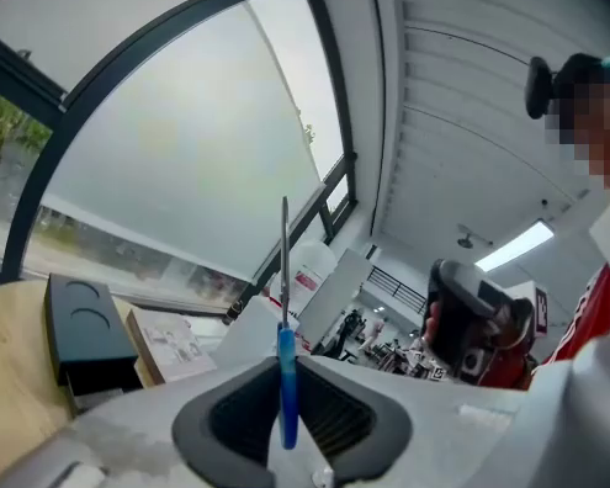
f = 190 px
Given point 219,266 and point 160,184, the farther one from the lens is point 219,266.
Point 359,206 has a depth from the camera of 8.9 feet.
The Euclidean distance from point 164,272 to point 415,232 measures 10.7 feet.
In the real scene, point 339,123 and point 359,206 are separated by 4.4 feet, point to point.
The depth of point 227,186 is 3.3 feet.
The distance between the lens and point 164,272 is 3.0 feet.
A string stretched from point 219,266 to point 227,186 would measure 1.9 feet.
